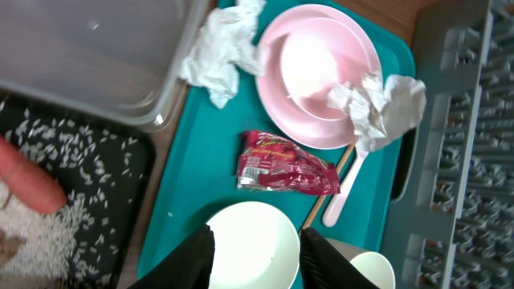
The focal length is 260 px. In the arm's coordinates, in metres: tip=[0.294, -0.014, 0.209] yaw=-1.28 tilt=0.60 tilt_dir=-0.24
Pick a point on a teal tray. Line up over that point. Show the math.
Teal tray: pixel (197, 191)
Where the gripper would land: (195, 183)
Gap right in the picture ≈ 0.002 m
Gap up in the picture ≈ -0.010 m
Picture right, in the arm's axes = (cos(yaw), sin(yaw)) = (cos(-1.28), sin(-1.28)) = (0.287, -0.958)
Picture up, in the arm's axes = (-sin(yaw), cos(yaw)) = (0.958, 0.287)
Move = gap right * picture right + gap up * picture up = 0.002 * (0.287, -0.958) + (-0.010) * (0.958, 0.287) = (-0.009, -0.005) m
Target = tip + move = (0.294, -0.014) + (-0.009, -0.005) = (0.285, -0.019) m
Length of the move = sqrt((-0.009)^2 + (-0.005)^2) = 0.010 m
Lined up before the move (within 0.02 m)? 0.010 < 0.02, so yes
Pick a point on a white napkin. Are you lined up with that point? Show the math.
White napkin: pixel (223, 49)
Where the gripper would land: (195, 183)
Gap right in the picture ≈ 0.023 m
Gap up in the picture ≈ 0.144 m
Picture right, in the arm's axes = (cos(yaw), sin(yaw)) = (cos(-1.28), sin(-1.28)) = (0.287, -0.958)
Picture up, in the arm's axes = (-sin(yaw), cos(yaw)) = (0.958, 0.287)
Move = gap right * picture right + gap up * picture up = 0.023 * (0.287, -0.958) + 0.144 * (0.958, 0.287) = (0.145, 0.019) m
Target = tip + move = (0.294, -0.014) + (0.145, 0.019) = (0.439, 0.005) m
Length of the move = sqrt(0.145^2 + 0.019^2) = 0.146 m
Lined up (within 0.02 m)? 0.146 >= 0.02, so no
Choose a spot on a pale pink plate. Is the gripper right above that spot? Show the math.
Pale pink plate: pixel (324, 135)
Where the gripper would land: (195, 183)
Gap right in the picture ≈ 0.164 m
Gap up in the picture ≈ 0.059 m
Picture right, in the arm's axes = (cos(yaw), sin(yaw)) = (cos(-1.28), sin(-1.28)) = (0.287, -0.958)
Picture up, in the arm's axes = (-sin(yaw), cos(yaw)) = (0.958, 0.287)
Move = gap right * picture right + gap up * picture up = 0.164 * (0.287, -0.958) + 0.059 * (0.958, 0.287) = (0.104, -0.140) m
Target = tip + move = (0.294, -0.014) + (0.104, -0.140) = (0.398, -0.154) m
Length of the move = sqrt(0.104^2 + (-0.140)^2) = 0.174 m
Lined up (within 0.02 m)? 0.174 >= 0.02, so no
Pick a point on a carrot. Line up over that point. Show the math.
Carrot: pixel (30, 184)
Where the gripper would land: (195, 183)
Gap right in the picture ≈ -0.144 m
Gap up in the picture ≈ 0.004 m
Picture right, in the arm's axes = (cos(yaw), sin(yaw)) = (cos(-1.28), sin(-1.28)) = (0.287, -0.958)
Picture up, in the arm's axes = (-sin(yaw), cos(yaw)) = (0.958, 0.287)
Move = gap right * picture right + gap up * picture up = -0.144 * (0.287, -0.958) + 0.004 * (0.958, 0.287) = (-0.037, 0.139) m
Target = tip + move = (0.294, -0.014) + (-0.037, 0.139) = (0.257, 0.125) m
Length of the move = sqrt((-0.037)^2 + 0.139^2) = 0.144 m
Lined up before the move (within 0.02 m)? 0.144 >= 0.02, so no
